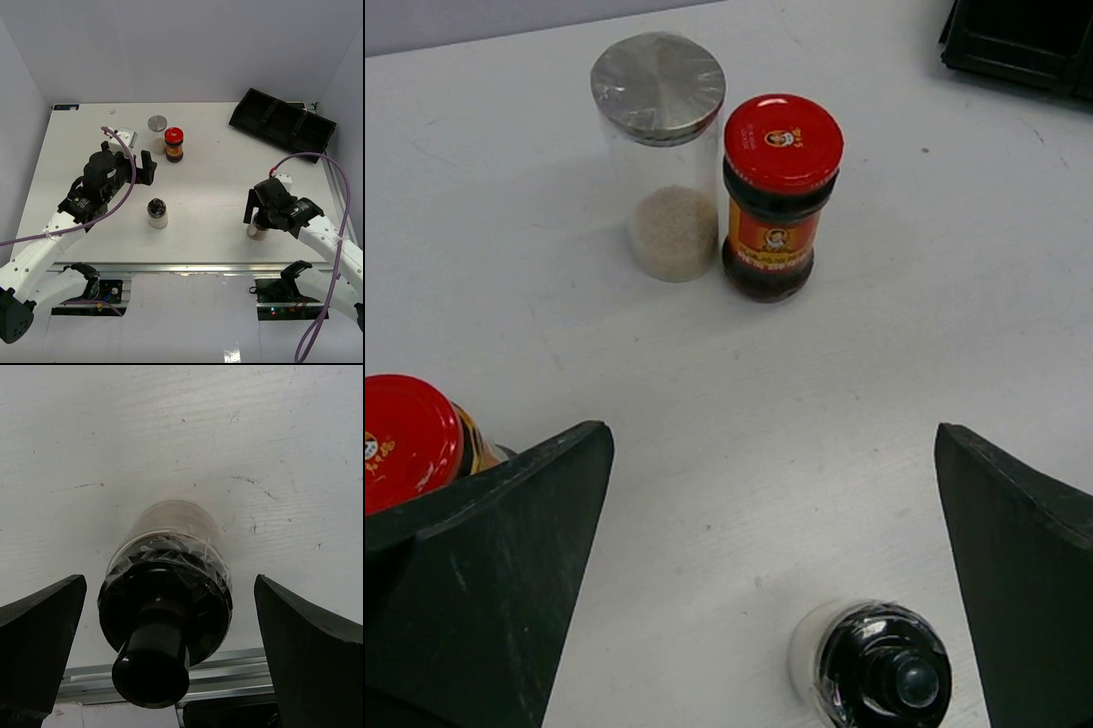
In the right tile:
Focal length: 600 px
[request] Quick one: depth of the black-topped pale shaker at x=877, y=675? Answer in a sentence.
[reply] I'd estimate 230 mm.
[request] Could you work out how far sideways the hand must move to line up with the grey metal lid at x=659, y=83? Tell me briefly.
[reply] Roughly 65 mm left for the grey metal lid at x=659, y=83.
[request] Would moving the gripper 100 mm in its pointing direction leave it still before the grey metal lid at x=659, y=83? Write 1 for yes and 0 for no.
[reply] 1
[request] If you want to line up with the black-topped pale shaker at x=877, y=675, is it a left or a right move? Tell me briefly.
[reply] Right for the black-topped pale shaker at x=877, y=675.
